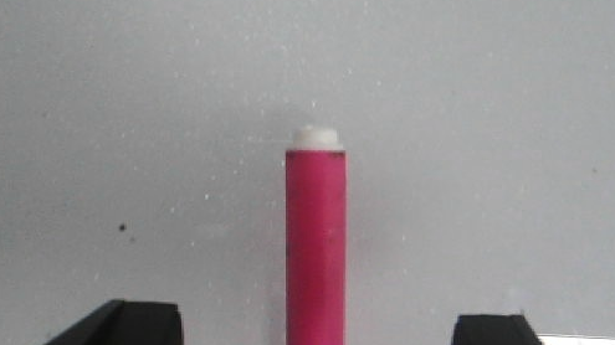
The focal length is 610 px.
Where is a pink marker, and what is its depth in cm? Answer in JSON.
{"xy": [316, 155], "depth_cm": 15.4}
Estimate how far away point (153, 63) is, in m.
0.17
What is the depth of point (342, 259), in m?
0.16
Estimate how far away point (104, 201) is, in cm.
16.9
